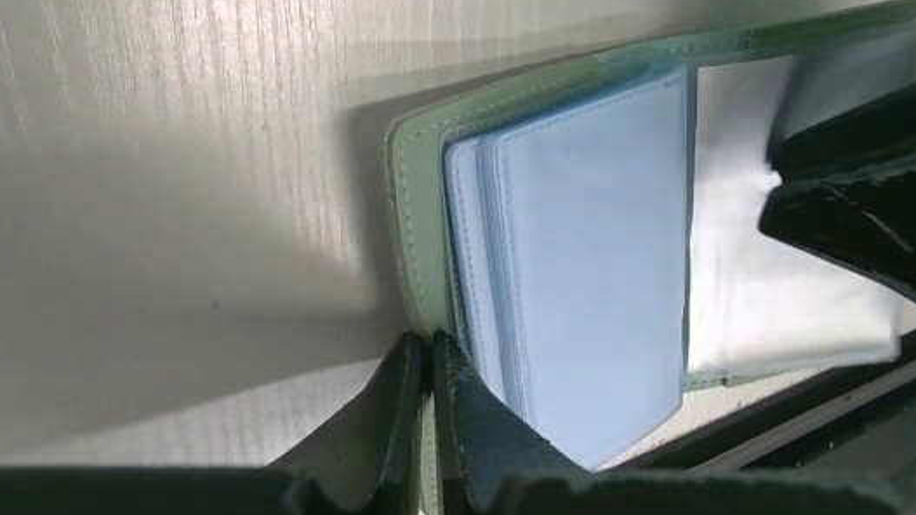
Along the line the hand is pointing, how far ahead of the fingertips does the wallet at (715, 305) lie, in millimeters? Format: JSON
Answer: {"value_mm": 26}
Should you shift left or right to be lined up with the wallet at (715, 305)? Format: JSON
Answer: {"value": "right"}
